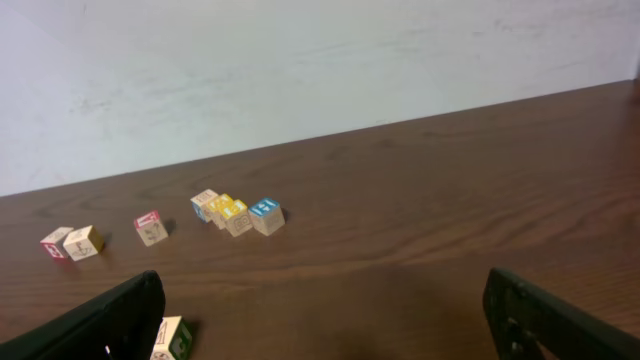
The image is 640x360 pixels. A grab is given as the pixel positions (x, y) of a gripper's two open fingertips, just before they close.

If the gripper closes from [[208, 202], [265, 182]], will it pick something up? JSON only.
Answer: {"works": false, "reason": "slips"}

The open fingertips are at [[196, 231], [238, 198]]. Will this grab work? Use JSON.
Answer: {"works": true}

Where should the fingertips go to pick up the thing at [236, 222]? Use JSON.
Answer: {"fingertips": [[220, 237], [285, 209]]}

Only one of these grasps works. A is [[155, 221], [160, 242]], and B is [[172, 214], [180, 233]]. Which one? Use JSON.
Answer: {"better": "A", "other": "misses"}

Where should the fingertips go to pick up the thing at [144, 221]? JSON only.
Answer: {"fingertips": [[136, 235], [172, 230]]}

